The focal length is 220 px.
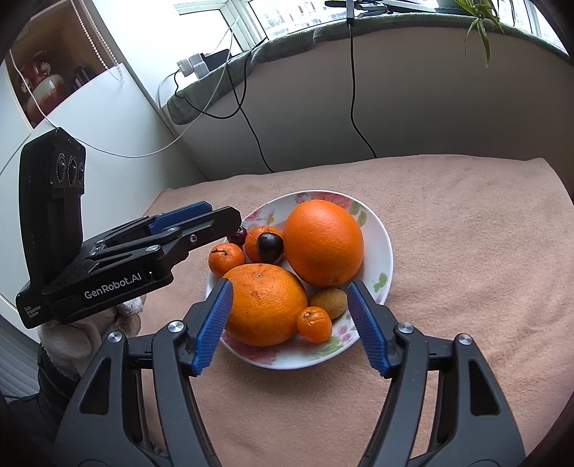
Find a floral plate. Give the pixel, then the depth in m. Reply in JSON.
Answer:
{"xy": [384, 259], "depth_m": 0.159}

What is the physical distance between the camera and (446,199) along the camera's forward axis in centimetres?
19.3

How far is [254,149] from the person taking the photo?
49.4 cm

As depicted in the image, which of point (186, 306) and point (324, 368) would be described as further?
point (186, 306)

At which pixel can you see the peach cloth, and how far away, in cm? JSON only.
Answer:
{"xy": [466, 251], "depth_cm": 15.3}

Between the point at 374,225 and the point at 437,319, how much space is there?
0.320 ft

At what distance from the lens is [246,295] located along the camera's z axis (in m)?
0.14

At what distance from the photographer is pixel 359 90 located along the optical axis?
1.033ft

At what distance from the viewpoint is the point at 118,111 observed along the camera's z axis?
14.82 inches

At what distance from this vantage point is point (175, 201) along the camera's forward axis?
17.82 inches

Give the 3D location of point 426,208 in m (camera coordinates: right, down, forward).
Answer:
(0.145, -0.019, 0.198)

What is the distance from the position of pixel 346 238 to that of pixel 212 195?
296mm

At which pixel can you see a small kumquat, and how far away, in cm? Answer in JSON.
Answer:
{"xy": [314, 324], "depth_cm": 13.3}

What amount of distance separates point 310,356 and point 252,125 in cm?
44.5

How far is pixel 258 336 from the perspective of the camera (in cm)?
13.7

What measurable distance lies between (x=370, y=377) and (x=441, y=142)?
41.1 centimetres

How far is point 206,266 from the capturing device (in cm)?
27.9

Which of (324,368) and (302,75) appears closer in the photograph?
(324,368)

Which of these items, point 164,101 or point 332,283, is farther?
point 164,101

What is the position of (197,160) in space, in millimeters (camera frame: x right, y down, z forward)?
(-273, -199, 604)
